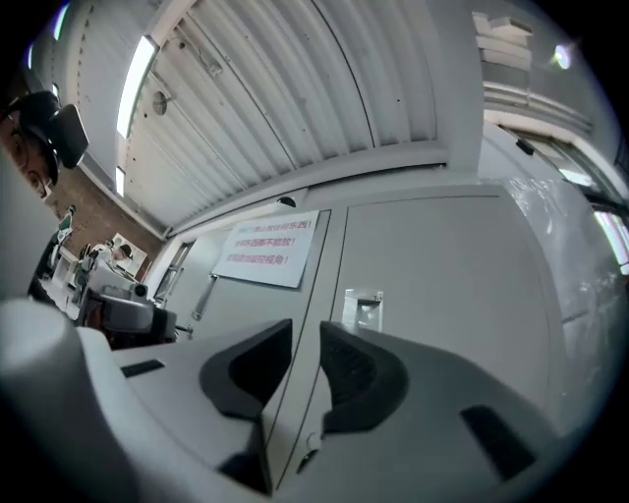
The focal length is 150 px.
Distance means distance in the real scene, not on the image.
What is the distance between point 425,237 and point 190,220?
10.666ft

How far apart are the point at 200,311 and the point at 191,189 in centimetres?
244.3

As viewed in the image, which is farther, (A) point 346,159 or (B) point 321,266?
(A) point 346,159

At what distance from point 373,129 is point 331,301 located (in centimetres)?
128.7

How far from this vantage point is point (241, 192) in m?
1.68

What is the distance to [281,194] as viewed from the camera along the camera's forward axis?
4.522 feet

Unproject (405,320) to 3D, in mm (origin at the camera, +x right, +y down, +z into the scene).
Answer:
(94, 70, 123)

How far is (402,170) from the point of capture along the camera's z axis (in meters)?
0.92

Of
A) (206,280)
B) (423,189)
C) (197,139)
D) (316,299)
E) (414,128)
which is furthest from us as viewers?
(197,139)

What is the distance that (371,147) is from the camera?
3.319ft

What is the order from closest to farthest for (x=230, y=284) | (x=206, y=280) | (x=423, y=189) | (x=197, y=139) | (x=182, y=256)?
(x=423, y=189) → (x=230, y=284) → (x=206, y=280) → (x=197, y=139) → (x=182, y=256)

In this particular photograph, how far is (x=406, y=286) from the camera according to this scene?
0.461 feet

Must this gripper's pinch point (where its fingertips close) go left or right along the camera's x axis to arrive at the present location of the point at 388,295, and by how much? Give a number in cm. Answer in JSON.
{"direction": "right", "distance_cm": 9.2}

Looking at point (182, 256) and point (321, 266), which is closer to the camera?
point (321, 266)

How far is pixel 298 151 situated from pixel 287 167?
206mm

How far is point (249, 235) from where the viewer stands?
12.40 inches

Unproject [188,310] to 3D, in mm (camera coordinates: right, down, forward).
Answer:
(-289, 147, 281)

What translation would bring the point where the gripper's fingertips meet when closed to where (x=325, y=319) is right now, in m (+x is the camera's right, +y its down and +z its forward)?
(0.025, 0.027, 0.051)

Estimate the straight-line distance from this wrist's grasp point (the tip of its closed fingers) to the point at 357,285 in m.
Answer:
0.09

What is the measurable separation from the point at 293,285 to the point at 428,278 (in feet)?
0.54

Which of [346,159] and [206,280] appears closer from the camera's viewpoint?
[206,280]

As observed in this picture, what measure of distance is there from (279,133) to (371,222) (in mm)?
1315

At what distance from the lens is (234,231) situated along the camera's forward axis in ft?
1.16

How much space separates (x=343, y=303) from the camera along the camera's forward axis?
0.16 metres

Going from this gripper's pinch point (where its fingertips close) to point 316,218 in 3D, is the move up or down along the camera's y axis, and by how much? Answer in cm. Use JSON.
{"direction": "up", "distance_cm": 10.8}

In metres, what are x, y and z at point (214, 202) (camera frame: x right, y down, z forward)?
(-1.444, -0.710, 1.994)

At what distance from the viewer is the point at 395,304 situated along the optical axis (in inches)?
5.36
